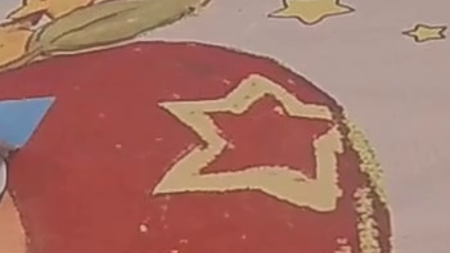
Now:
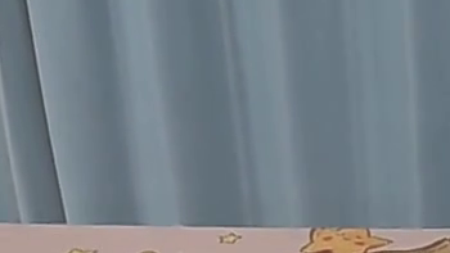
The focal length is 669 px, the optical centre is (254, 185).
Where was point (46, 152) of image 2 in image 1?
out of view
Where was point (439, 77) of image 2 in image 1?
out of view
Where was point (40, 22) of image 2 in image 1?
out of view
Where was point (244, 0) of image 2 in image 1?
out of view
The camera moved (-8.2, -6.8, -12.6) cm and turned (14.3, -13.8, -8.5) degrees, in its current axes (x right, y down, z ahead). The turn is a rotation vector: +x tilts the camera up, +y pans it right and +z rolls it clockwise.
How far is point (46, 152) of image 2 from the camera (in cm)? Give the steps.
Same point in image 1: out of view, so can't triangulate
Estimated depth ≈ 122.7 cm
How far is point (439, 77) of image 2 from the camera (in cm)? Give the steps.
Same point in image 1: out of view, so can't triangulate
Estimated depth ≈ 98.8 cm
